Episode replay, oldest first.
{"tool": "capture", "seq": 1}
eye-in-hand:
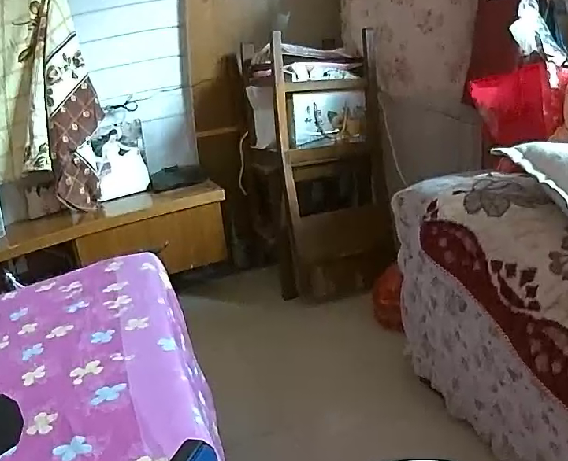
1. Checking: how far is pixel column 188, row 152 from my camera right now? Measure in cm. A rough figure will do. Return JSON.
{"result_cm": 196}
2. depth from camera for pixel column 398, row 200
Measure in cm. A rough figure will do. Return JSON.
{"result_cm": 103}
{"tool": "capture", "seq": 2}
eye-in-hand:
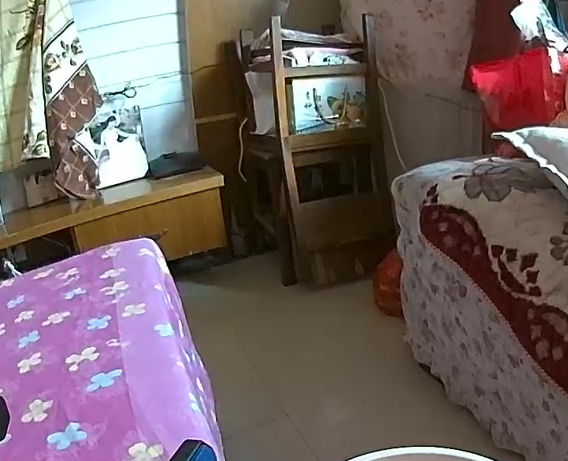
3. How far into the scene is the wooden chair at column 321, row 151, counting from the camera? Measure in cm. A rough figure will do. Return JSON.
{"result_cm": 165}
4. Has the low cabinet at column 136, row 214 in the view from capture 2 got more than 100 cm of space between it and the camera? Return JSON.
{"result": true}
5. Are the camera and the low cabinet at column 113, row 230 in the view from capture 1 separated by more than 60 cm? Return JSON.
{"result": true}
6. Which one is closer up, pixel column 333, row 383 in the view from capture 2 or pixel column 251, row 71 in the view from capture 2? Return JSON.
{"result": "pixel column 333, row 383 in the view from capture 2"}
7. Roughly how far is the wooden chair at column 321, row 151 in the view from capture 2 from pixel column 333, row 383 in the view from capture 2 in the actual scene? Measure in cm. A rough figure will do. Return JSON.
{"result_cm": 81}
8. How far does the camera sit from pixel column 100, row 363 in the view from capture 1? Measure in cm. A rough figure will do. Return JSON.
{"result_cm": 57}
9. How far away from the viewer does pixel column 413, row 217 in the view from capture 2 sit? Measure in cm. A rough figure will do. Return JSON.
{"result_cm": 97}
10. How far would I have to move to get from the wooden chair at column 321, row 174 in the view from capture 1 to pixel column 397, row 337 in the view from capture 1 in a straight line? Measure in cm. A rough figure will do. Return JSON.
{"result_cm": 62}
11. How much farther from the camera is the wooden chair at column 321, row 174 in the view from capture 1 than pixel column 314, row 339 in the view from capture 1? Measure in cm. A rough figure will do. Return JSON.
{"result_cm": 23}
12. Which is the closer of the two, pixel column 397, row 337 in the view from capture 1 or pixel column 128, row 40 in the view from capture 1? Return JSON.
{"result": "pixel column 397, row 337 in the view from capture 1"}
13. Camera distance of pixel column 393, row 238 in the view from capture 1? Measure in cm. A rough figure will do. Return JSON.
{"result_cm": 169}
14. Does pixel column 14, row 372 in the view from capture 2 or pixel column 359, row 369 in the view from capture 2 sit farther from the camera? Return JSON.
{"result": "pixel column 359, row 369 in the view from capture 2"}
